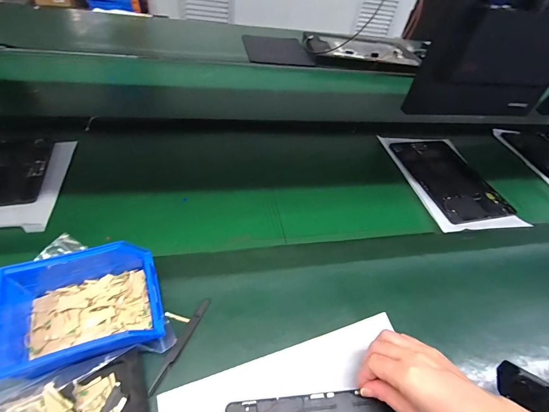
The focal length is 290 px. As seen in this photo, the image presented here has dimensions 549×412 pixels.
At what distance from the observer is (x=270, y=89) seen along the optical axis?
87.6 cm

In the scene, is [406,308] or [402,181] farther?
[402,181]

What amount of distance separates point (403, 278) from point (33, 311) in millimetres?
474

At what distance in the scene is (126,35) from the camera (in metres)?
1.053

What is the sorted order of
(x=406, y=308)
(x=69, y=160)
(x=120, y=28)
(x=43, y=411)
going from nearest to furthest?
(x=43, y=411) < (x=406, y=308) < (x=69, y=160) < (x=120, y=28)

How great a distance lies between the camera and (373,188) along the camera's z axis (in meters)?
0.604

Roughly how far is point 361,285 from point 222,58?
83.5cm

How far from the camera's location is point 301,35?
1.169 metres

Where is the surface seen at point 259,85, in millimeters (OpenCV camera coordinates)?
(-45, -365, 881)

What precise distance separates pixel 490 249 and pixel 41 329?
638 millimetres

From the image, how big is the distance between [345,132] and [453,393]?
589 mm

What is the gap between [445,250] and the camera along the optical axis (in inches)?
18.93

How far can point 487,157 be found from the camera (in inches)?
27.31

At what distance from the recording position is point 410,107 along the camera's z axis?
27.68 inches

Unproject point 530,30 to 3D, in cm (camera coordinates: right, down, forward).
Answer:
(51.3, -35.1, 58.5)

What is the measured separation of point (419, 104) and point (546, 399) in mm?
601

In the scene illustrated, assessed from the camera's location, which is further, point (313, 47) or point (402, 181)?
point (313, 47)

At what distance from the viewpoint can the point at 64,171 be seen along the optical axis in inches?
19.95

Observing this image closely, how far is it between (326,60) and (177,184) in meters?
0.690

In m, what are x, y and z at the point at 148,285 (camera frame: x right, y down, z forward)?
(-0.150, 0.095, 0.348)

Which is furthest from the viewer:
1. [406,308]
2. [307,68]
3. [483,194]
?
[307,68]

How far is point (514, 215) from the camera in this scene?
0.561 m

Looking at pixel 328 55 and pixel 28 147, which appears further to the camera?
pixel 328 55
